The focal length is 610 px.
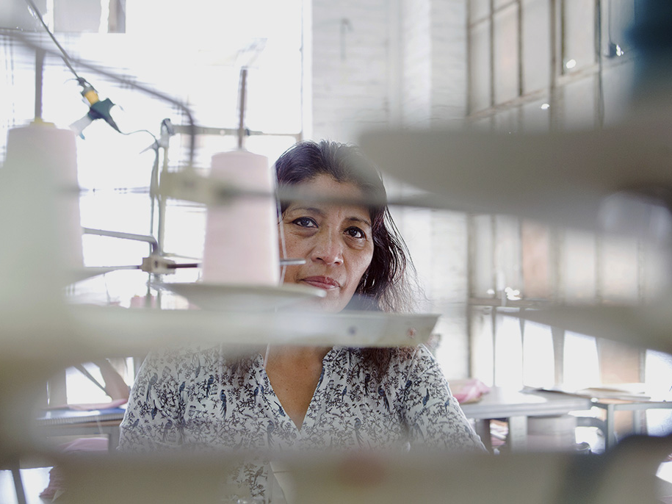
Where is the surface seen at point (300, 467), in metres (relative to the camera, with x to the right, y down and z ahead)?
(-0.02, 0.10, 0.28)

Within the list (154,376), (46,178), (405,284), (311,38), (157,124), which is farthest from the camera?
(311,38)

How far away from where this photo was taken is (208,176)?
27 centimetres

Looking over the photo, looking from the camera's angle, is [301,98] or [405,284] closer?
[405,284]

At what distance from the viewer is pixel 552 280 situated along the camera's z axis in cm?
30

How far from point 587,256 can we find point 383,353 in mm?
479

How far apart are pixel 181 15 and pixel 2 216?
26cm

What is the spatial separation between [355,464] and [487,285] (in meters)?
0.11

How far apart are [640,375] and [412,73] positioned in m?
0.21

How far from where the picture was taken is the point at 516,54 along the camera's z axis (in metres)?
2.75

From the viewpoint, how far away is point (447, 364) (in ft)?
8.15

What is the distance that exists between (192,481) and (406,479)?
0.09 m

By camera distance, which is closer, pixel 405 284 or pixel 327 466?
pixel 327 466

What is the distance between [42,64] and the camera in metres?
0.28

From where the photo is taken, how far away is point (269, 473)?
40 centimetres

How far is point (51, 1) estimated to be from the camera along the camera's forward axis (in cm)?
28

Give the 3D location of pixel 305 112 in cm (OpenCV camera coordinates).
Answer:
(-12, -55, 242)

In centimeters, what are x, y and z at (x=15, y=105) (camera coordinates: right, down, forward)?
(-16, -7, 30)

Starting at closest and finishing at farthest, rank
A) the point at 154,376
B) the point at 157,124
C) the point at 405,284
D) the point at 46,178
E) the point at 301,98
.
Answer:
the point at 46,178 → the point at 157,124 → the point at 405,284 → the point at 154,376 → the point at 301,98

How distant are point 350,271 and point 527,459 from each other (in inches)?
14.3

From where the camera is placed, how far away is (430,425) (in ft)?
2.88

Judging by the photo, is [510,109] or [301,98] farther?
[301,98]

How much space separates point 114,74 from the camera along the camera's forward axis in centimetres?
32
